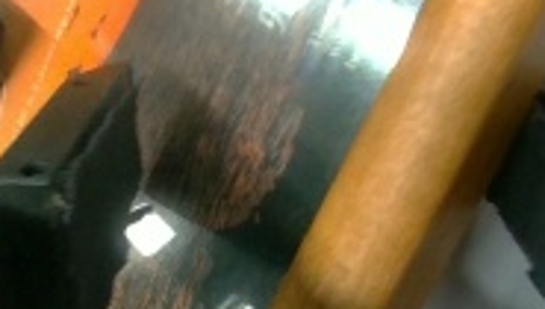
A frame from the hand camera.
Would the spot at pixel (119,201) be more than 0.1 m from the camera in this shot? No
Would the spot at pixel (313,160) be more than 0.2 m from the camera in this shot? No
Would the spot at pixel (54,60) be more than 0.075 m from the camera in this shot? Yes
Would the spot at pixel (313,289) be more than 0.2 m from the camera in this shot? No
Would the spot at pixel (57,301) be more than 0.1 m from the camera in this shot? No
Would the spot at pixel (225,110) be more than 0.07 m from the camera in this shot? Yes
